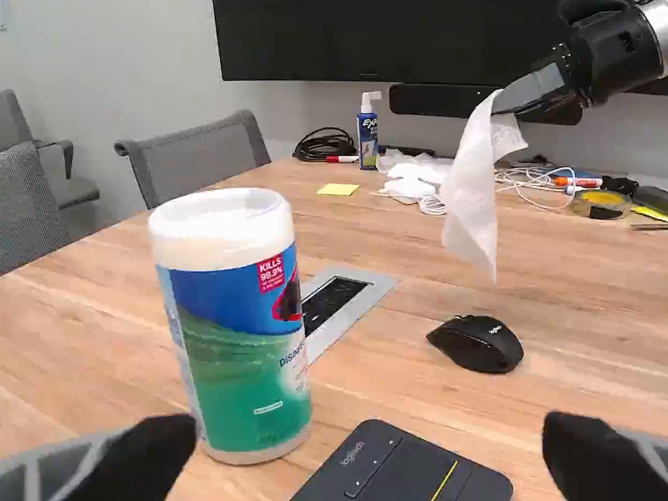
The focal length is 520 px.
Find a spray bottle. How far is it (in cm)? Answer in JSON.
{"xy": [369, 132], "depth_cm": 128.4}
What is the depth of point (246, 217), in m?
0.360
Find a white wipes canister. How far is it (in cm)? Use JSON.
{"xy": [237, 326], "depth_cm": 37.3}
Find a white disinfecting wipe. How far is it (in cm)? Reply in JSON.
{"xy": [474, 194], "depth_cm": 49.0}
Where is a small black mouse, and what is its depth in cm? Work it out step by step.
Position in the image: (476, 341)
Opposite edges: (449, 319), (513, 370)
Span in the image = √((513 − 449)² + (370 − 319)²) = 82 px
True span ≈ 8.5 cm
Distance = focal length × true span ÷ span in the image = 520 × 8.5 ÷ 82 = 53.9 cm
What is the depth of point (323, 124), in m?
1.592
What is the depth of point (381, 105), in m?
1.465
